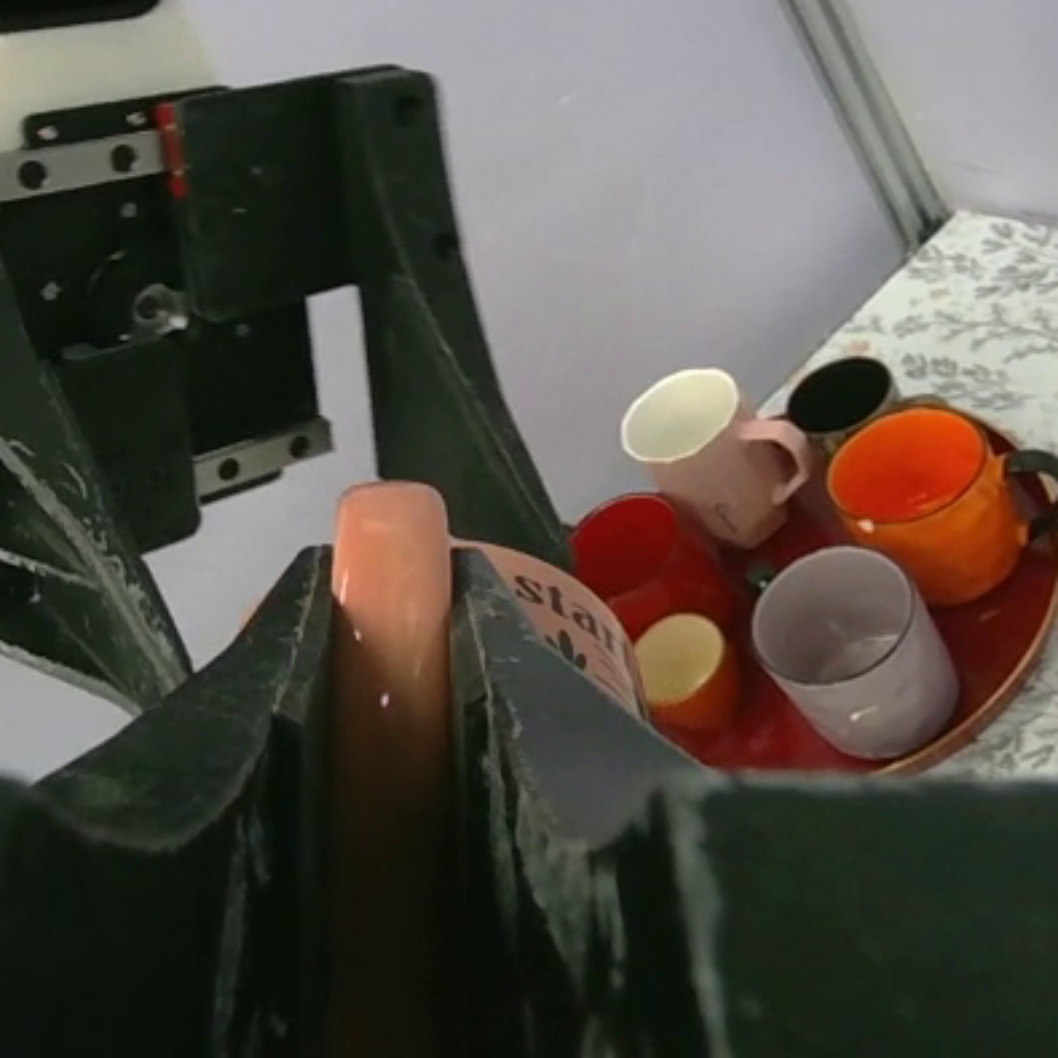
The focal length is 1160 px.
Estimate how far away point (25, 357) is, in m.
0.217
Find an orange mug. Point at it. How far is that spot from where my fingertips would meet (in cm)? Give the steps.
Where the fingertips would meet: at (393, 571), depth ~ 14.9 cm
Orange mug: at (920, 475), depth ~ 66.0 cm
Ahead = object depth - fingertip depth = 66.0 - 14.9 = 51.1 cm
Right of the fingertips ~ 29.9 cm
Down from the fingertips ~ 0.8 cm
Distance = sqrt(ahead**2 + right**2 + down**2) = sqrt(51.1**2 + 29.9**2 + 0.8**2) = 59.2 cm
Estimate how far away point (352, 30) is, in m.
0.735
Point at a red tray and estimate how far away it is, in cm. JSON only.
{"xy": [1000, 628], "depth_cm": 64.3}
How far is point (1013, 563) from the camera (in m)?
0.655
